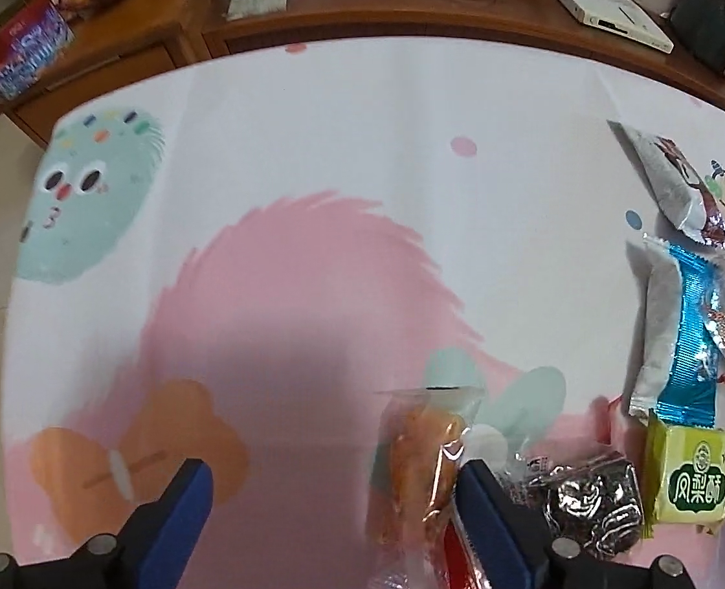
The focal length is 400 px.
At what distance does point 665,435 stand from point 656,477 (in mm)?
16

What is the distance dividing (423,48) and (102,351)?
0.735 feet

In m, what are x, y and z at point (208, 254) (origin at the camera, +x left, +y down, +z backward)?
(0.061, -0.018, -0.152)

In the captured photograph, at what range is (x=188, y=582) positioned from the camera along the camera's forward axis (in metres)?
0.110

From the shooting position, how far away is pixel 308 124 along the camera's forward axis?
173 millimetres

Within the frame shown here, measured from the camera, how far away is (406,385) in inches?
5.31

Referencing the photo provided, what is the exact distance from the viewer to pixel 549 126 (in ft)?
0.575

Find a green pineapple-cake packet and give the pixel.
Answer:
[690, 480]

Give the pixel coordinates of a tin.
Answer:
(13, 54)

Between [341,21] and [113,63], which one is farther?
[341,21]

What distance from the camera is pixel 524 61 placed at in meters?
0.193

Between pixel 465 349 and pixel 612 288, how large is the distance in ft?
0.246

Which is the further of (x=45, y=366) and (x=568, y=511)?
(x=45, y=366)

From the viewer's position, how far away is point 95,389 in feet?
0.442

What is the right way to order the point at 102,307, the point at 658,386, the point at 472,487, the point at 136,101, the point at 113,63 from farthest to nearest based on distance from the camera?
1. the point at 113,63
2. the point at 136,101
3. the point at 102,307
4. the point at 658,386
5. the point at 472,487

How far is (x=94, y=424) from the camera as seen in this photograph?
0.426ft

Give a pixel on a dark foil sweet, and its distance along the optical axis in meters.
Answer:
[590, 500], 0.104 meters

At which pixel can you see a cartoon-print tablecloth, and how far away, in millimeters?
(331,151), 168 millimeters

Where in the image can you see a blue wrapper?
(690,338)

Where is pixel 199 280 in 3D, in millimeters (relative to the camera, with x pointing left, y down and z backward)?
(64, -7, -149)

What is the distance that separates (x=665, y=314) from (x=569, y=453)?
71 mm

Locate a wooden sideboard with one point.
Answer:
(331, 14)

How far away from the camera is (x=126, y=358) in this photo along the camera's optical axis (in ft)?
0.456
